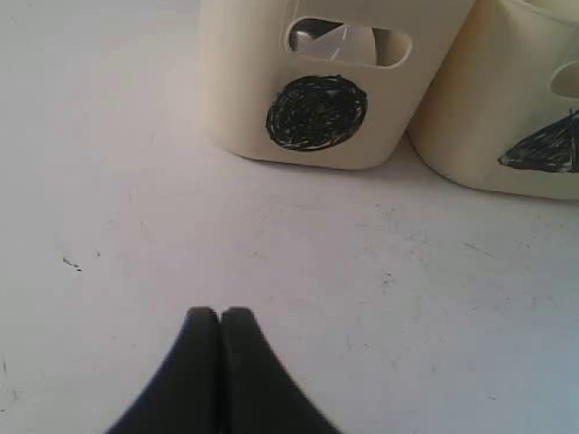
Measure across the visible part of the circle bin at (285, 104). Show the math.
Real span ~ 15.6 cm
Edges: (203, 54), (444, 54)
Span in the image = 444 - 203 = 241 px
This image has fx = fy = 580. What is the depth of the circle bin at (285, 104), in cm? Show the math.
Depth = focal length * real span / span in the image = 580 * 15.6 / 241 = 37.5 cm
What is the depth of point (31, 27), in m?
0.54
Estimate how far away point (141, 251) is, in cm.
32.8
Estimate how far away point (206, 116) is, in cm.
42.4
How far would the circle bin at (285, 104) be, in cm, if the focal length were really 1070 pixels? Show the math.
Depth = focal length * real span / span in the image = 1070 * 15.6 / 241 = 69.3 cm
